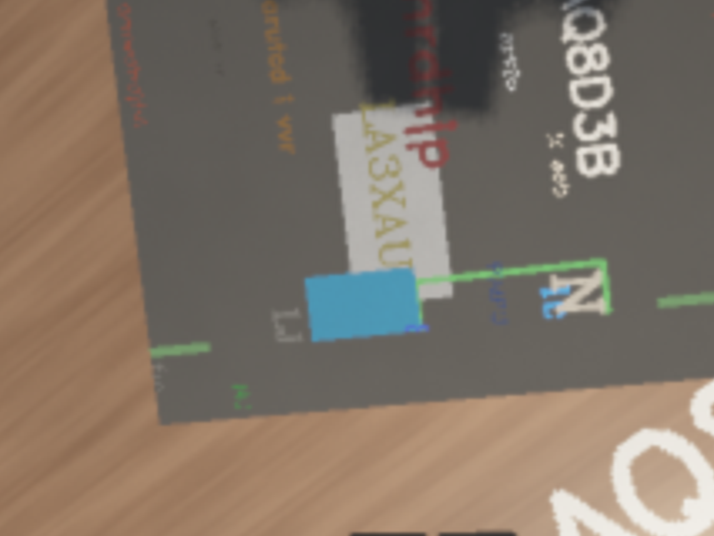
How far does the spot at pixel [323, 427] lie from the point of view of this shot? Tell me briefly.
Estimated at 25.8 cm.

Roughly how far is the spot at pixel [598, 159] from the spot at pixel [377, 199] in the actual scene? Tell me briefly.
Somewhere around 4.2 cm.

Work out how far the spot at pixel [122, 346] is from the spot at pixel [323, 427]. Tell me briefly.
About 4.7 cm apart.

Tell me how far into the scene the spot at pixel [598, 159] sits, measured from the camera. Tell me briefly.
It's roughly 22.5 cm from the lens.

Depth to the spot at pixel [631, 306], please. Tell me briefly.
Roughly 22.5 cm.

